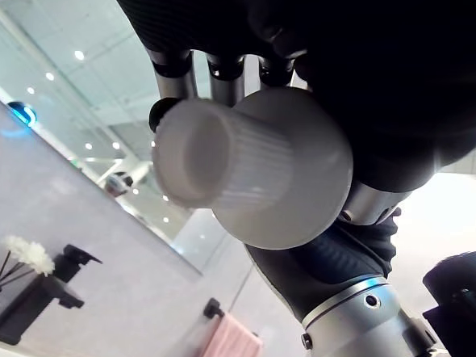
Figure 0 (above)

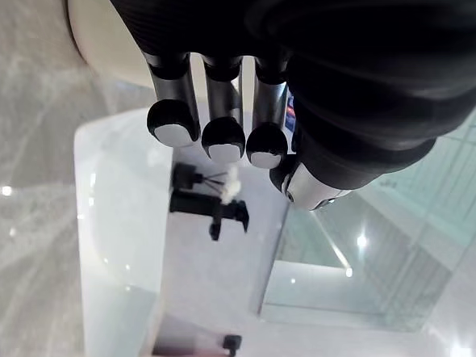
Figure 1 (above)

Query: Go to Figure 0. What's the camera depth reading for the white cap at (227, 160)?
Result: About 52 millimetres
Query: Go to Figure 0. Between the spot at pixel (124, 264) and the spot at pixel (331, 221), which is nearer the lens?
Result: The spot at pixel (331, 221)
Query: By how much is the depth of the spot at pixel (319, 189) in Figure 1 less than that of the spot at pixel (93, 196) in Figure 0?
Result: 486 millimetres
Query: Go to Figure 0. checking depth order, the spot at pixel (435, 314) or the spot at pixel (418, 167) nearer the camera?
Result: The spot at pixel (418, 167)
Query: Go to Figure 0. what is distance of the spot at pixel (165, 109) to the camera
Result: About 95 millimetres
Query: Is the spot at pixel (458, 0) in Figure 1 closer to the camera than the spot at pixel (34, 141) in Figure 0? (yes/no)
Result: Yes
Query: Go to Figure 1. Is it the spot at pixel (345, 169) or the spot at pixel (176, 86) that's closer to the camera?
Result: The spot at pixel (345, 169)
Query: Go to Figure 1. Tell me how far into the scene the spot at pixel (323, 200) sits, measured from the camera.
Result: About 97 millimetres
